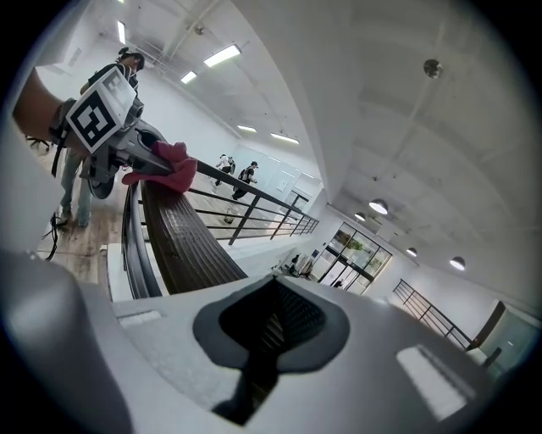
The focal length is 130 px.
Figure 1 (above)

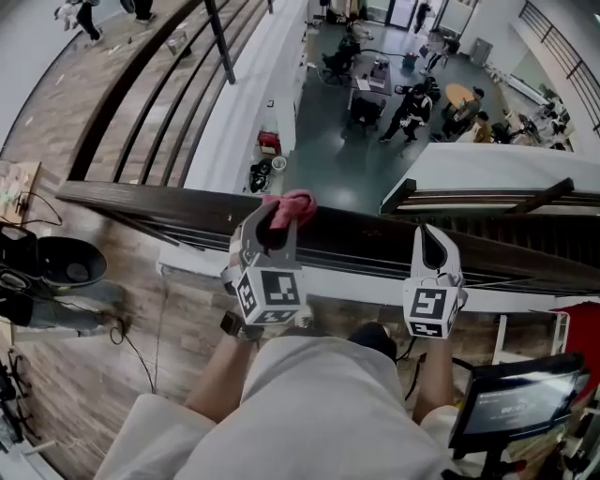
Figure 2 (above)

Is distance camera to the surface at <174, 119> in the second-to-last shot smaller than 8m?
Yes
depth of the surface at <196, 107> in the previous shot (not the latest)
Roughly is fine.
About 3.9m
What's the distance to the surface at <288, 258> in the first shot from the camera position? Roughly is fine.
About 7.6m
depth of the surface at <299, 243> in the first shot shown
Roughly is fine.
About 4.4m
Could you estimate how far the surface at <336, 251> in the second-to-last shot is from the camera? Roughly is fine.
About 6.8m
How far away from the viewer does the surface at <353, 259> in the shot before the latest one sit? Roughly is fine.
About 6.4m
